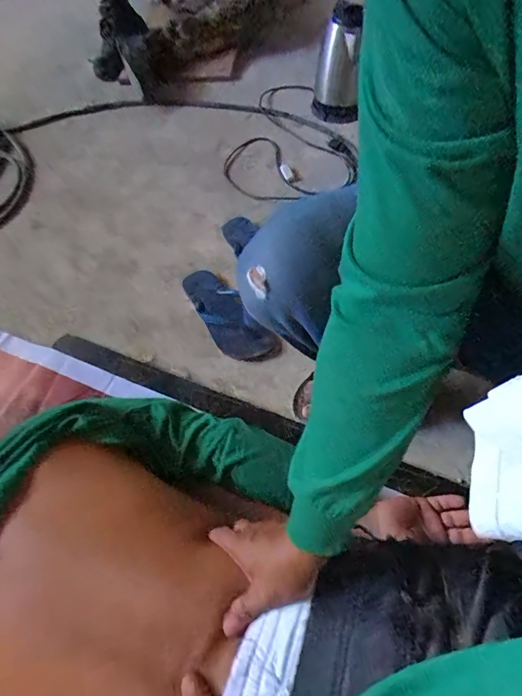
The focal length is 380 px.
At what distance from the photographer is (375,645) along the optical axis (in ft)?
1.138

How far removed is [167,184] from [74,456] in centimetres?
84.8

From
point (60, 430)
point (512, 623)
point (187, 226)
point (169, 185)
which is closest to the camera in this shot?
point (512, 623)

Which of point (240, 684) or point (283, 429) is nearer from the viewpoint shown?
point (240, 684)

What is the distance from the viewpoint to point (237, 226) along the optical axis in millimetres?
917

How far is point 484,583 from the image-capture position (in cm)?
37.1

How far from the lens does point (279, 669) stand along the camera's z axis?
1.133 ft

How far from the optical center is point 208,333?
2.564 feet

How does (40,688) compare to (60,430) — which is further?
(60,430)

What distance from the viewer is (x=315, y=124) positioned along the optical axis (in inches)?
42.68

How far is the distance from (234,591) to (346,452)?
20.6 centimetres

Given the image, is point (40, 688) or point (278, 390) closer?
point (40, 688)

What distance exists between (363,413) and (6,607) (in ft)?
1.410

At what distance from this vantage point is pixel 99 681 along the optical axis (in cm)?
36.7

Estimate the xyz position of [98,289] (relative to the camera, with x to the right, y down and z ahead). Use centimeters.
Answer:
(-35.7, -12.9, 84.3)

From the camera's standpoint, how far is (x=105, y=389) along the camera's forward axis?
711 mm

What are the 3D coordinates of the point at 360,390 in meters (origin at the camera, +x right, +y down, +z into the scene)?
(0.078, 0.034, 0.299)

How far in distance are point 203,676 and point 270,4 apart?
1.710m

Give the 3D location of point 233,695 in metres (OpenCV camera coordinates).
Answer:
(-0.025, 0.311, 0.342)

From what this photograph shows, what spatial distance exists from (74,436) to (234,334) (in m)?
0.349

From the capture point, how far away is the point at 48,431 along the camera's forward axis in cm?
49.0

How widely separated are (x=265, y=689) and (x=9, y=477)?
1.168ft

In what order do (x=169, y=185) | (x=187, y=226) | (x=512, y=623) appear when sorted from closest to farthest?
(x=512, y=623) → (x=187, y=226) → (x=169, y=185)
